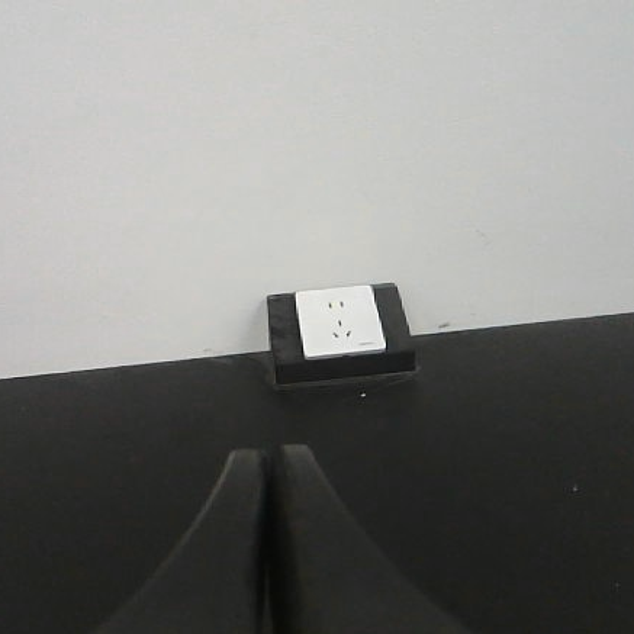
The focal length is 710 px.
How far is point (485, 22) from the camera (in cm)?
70.2
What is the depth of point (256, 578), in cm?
8.2
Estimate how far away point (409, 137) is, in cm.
74.3
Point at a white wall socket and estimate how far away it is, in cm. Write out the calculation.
Pixel: (337, 318)
Endpoints: (299, 326), (379, 317)
Apparent size = √((379 - 299)² + (326 - 317)²) = 81 px
Physical size ≈ 8.5 cm
Depth = focal length · physical size / apparent size = 710 · 8.5 / 81 = 74.5 cm
